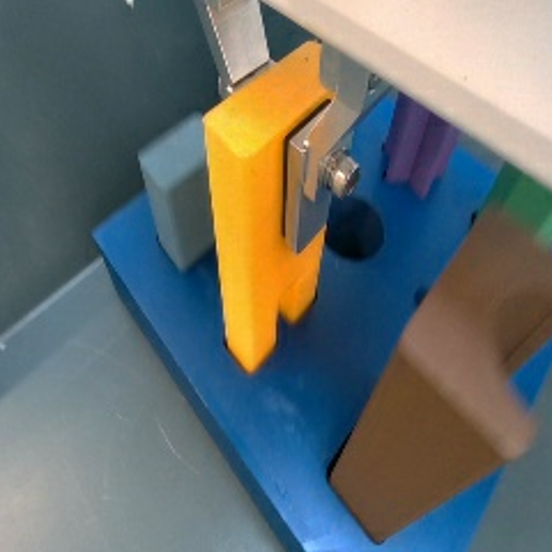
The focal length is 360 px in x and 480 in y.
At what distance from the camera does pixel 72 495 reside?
0.200m

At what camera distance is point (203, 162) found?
0.179 meters

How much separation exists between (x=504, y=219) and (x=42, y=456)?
24.8 cm

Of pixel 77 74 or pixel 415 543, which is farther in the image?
pixel 77 74

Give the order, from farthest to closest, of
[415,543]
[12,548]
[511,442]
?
[12,548] → [415,543] → [511,442]

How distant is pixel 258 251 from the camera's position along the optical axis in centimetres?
14.0

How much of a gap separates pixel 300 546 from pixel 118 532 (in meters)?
0.106

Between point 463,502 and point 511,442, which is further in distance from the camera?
point 463,502

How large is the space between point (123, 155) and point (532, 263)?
26.1 centimetres

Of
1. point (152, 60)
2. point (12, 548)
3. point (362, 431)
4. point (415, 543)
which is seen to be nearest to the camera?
point (362, 431)

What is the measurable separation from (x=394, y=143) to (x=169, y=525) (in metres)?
0.220

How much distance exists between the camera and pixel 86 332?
24.5cm

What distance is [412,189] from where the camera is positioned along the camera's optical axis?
24.9 centimetres

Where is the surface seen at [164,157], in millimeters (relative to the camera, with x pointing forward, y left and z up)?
(179, 57, 45)

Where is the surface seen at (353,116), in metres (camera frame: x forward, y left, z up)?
(0.104, -0.022, 0.035)

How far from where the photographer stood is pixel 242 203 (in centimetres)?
12.1

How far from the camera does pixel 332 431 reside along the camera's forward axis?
0.174 meters

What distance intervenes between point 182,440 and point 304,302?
99 millimetres

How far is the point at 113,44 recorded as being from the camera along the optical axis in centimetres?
23.6

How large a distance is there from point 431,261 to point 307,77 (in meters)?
0.135

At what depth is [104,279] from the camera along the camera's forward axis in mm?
266

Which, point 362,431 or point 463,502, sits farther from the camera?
point 463,502

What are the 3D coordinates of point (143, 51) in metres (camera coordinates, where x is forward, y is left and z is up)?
(0.253, 0.095, 0.121)
